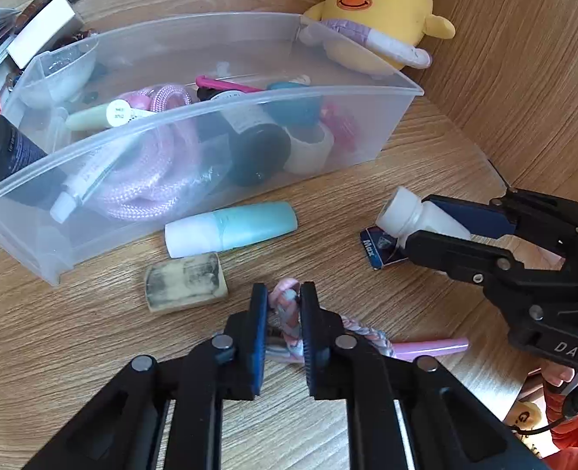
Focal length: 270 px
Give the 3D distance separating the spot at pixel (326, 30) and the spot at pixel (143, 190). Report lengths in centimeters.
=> 20.9 cm.
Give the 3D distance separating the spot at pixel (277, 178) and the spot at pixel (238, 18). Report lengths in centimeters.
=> 16.2 cm.
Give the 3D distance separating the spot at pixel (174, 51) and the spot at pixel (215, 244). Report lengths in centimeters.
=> 17.9 cm.
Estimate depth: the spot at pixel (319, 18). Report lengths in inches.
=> 11.0 in.
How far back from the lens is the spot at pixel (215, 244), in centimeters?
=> 12.8 cm.
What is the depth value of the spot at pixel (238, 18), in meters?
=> 0.174 m.
